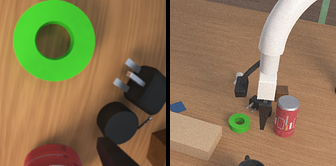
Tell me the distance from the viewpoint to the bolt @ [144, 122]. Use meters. 0.186 m.
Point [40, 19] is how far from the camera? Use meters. 0.119 m.
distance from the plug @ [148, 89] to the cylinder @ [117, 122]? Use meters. 0.041 m.
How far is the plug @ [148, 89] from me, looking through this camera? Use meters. 0.134 m.
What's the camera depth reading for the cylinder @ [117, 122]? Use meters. 0.148 m.
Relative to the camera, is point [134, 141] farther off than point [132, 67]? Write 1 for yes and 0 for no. 1
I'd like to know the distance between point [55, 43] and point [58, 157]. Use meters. 0.107 m.
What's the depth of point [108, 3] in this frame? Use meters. 0.147 m.
